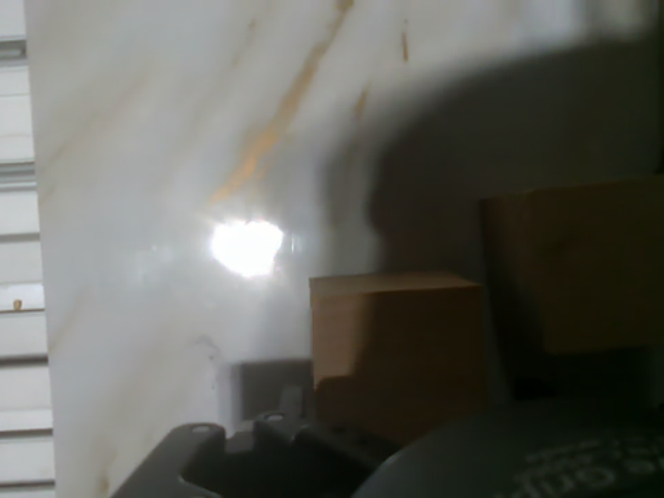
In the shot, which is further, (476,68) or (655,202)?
(476,68)

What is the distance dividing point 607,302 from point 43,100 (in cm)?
20.2

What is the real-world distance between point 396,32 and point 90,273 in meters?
0.143

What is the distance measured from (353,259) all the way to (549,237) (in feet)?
0.238

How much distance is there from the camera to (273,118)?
22.9 centimetres

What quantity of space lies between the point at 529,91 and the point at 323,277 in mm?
101

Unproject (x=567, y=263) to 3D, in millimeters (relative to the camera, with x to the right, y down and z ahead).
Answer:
(68, 4, 185)

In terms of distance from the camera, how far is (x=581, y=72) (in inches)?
9.25

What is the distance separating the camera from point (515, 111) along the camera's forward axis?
9.20 inches

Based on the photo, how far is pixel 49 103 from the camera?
226mm

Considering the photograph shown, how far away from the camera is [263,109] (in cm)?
22.9

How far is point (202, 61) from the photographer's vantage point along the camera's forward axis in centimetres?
22.8

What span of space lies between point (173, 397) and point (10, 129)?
0.116 meters

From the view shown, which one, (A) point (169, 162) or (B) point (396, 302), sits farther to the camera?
(A) point (169, 162)

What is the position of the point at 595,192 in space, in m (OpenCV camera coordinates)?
(0.076, -0.016, 0.185)

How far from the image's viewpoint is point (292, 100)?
230 millimetres

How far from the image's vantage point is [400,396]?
18.1 cm

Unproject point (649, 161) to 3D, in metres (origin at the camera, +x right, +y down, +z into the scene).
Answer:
(0.116, -0.032, 0.236)

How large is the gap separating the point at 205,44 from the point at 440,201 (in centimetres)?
10.4

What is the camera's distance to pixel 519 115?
23.4 centimetres
